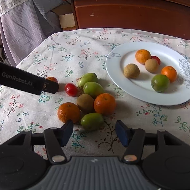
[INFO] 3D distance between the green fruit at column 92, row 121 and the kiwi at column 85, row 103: 1.3 inches
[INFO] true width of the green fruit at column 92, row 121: 1.2 inches
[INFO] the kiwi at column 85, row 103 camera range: 7.0 inches
